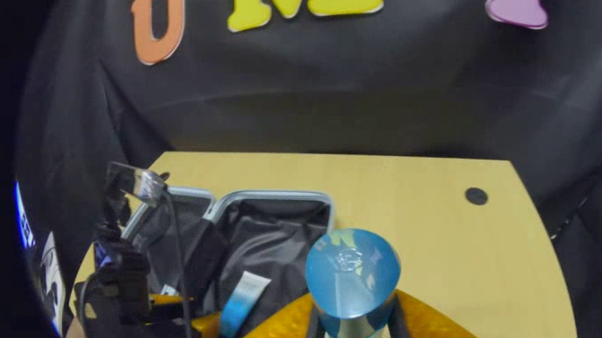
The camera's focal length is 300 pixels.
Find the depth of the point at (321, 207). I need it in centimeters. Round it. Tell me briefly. The point at (321, 207) sits 51 cm from the camera.
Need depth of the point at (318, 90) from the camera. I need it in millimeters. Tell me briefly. The range from the camera to the point at (318, 90) is 664 mm.
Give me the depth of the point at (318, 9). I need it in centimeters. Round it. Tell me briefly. The point at (318, 9) appears at a camera distance of 55 cm.
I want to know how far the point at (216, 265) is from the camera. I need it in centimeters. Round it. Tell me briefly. In camera coordinates, the point at (216, 265) has a depth of 46 cm.
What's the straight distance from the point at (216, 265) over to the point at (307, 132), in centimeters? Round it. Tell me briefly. distance from the point at (216, 265) to the point at (307, 132) is roughly 43 cm
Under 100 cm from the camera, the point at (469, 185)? Yes
